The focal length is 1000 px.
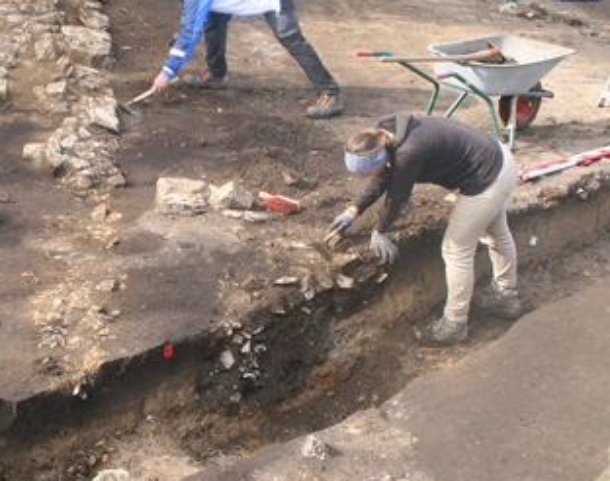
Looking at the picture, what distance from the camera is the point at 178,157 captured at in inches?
304

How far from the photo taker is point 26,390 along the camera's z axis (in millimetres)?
5197

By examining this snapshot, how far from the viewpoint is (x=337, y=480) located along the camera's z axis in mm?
5123

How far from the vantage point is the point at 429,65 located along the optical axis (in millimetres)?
9337

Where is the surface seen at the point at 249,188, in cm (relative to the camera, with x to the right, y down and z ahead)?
(-40, -36, 730)

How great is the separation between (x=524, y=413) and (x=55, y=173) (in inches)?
147

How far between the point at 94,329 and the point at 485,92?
3961 mm

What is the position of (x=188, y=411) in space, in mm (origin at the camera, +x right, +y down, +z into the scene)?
(-680, 1003, 5818)

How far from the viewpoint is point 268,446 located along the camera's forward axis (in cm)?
533

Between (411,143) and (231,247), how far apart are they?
4.47 feet

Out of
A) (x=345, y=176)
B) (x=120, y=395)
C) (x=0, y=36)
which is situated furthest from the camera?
(x=0, y=36)

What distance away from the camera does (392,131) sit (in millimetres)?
6042

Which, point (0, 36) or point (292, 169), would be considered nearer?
point (292, 169)

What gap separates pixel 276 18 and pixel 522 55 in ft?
6.98

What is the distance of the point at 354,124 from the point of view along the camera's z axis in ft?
28.0

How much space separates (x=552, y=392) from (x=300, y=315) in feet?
5.34

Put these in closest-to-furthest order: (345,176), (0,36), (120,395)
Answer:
1. (120,395)
2. (345,176)
3. (0,36)

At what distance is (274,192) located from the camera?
23.9ft

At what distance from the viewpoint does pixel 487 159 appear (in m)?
6.33

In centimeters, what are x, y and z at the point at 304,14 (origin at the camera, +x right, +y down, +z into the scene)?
(0, -239, 1105)

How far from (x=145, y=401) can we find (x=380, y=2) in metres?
7.29

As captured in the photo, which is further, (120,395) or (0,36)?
(0,36)

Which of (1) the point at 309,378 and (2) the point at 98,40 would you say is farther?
(2) the point at 98,40
